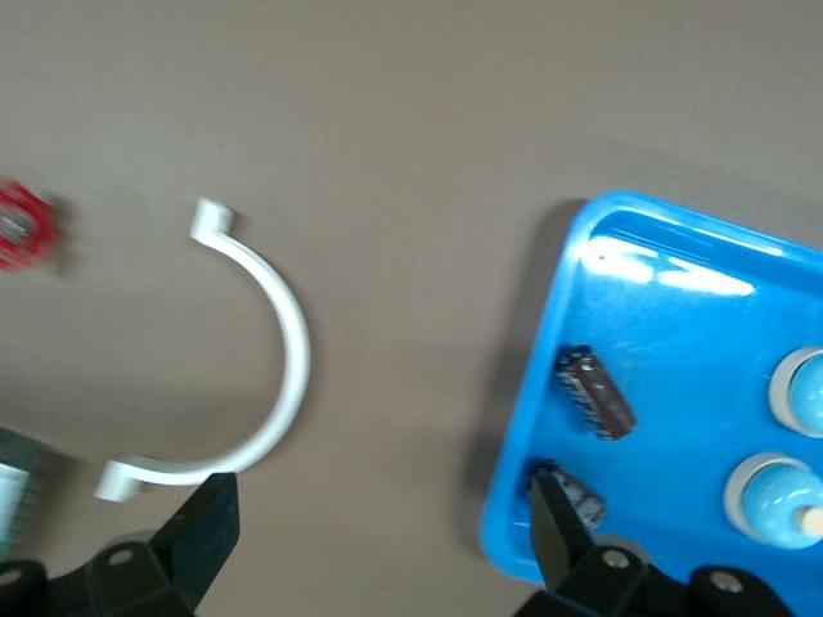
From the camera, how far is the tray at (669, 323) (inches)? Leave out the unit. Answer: 14
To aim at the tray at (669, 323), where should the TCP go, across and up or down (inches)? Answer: 8 to the right, 2 up
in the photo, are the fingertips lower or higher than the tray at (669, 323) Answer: lower
